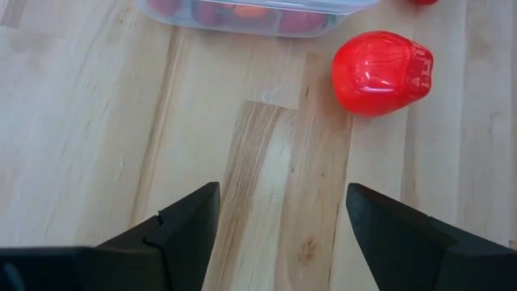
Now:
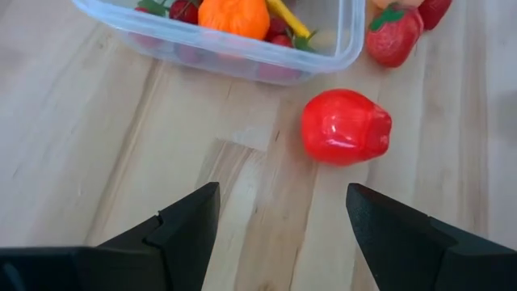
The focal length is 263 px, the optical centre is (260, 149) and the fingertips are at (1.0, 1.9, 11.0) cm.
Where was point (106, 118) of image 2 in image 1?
[135, 93]
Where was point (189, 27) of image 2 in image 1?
out of view
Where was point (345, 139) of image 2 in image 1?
[381, 84]
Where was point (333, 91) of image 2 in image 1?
[363, 35]
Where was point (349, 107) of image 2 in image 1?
[384, 47]
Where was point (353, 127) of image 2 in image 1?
[389, 69]
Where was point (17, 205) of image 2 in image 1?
[69, 180]
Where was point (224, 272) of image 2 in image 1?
[266, 231]
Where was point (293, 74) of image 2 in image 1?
[319, 22]
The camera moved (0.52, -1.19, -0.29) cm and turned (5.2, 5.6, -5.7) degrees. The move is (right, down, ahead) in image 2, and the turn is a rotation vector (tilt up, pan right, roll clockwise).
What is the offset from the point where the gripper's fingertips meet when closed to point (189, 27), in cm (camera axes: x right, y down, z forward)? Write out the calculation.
In image 1: out of view, so can't triangulate
Depth by eye ≈ 14.1 cm
Right of the camera = (x − centre x) × depth ÷ focal length = (189 − 260) × 14.1 ÷ 263 = -3.8 cm
Down from the camera = (y − centre y) × depth ÷ focal length = (27 − 149) × 14.1 ÷ 263 = -6.5 cm
From the fingertips = (right, down, depth) − fingertips = (-3.8, -6.5, 14.1) − (1.0, 1.9, 11.0) = (-4.8, -8.4, 3.1) cm
Is that point where the fingertips would close? no
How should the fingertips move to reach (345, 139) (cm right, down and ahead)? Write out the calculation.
In image 1: (381, 84)
Lens distortion: small
Corrected for the turn = (381, 84) rotated by (-5.2, -5.6, 5.7) degrees = (354, 121)
Disparity in y = 121 − 139 = -18 px
Pixels from centre = 121 − 149 = -28 px
Depth = (focal length × move down − pixels from centre × move ahead) ÷ disparity = (263 × (-1.19) − (-28) × (-0.29)) ÷ (-18) = (-312.97 − 8.12) ÷ (-18) = -321.09 ÷ (-18) = 17.8 cm
Right of the camera = (x − centre x) × depth ÷ focal length = (345 − 260) × 17.8 ÷ 263 = 5.8 cm
Down from the camera = (y − centre y) × depth ÷ focal length = (139 − 149) × 17.8 ÷ 263 = -0.7 cm
From the fingertips = (right, down, depth) − fingertips = (5.8, -0.7, 17.8) − (1.0, 1.9, 11.0) = (4.8, -2.6, 6.8) cm
Is that point where the fingertips would close? no
